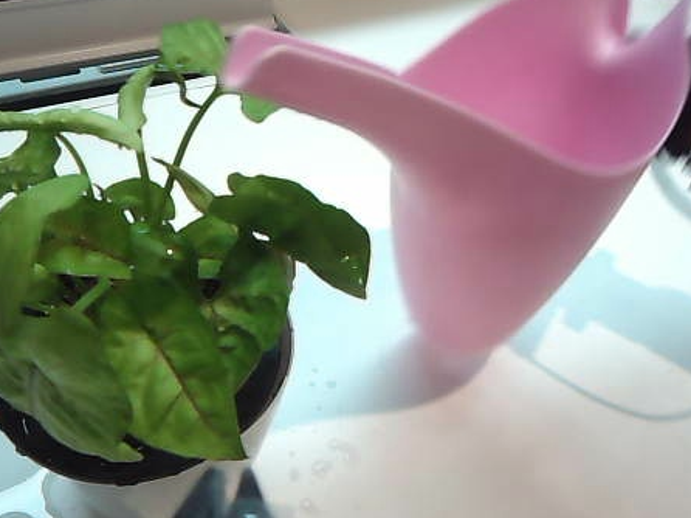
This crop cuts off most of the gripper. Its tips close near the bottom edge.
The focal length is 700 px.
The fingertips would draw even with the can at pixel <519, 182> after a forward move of 22.4 cm.
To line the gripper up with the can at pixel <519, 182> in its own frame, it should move 10.7 cm right and 6.3 cm down.
